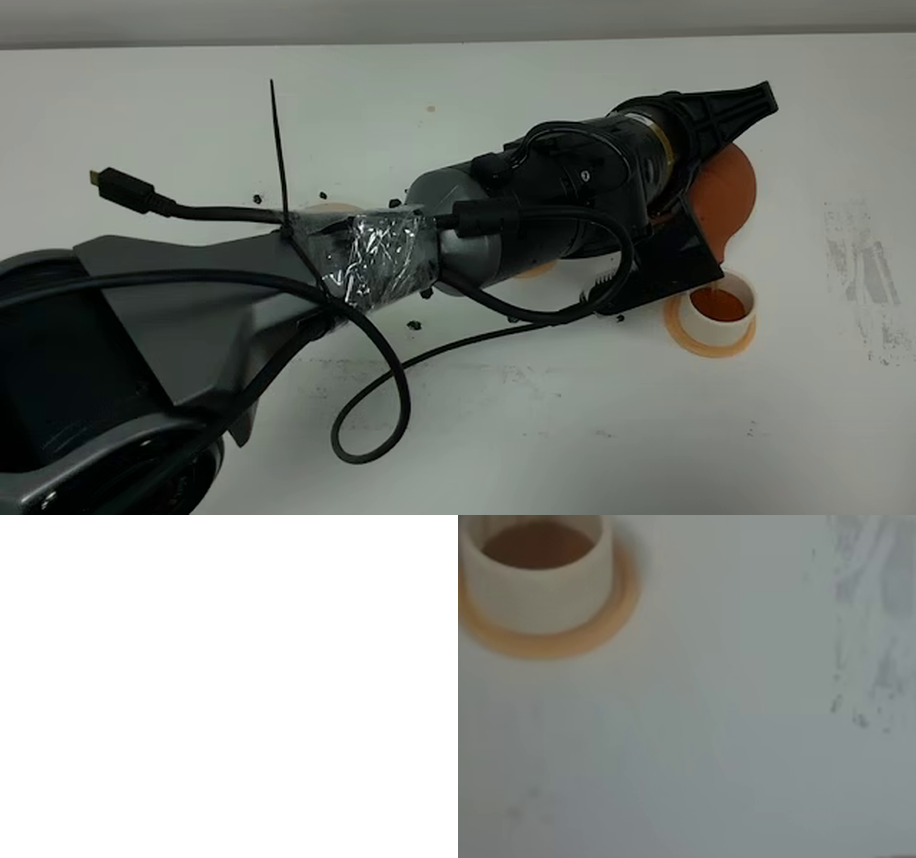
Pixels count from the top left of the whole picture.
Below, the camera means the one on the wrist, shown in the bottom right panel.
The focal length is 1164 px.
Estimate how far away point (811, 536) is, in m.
0.505
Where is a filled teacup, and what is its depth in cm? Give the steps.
Location: (531, 552)
Endpoints: (461, 557), (612, 550)
Apparent span = sqrt((612 - 461)^2 + (557 - 550)^2) = 151 px
True span: about 5.6 cm
Depth = focal length * true span / apparent span = 1164 * 5.6 / 151 = 43.2 cm
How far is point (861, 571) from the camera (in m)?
0.494
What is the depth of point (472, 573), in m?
0.437
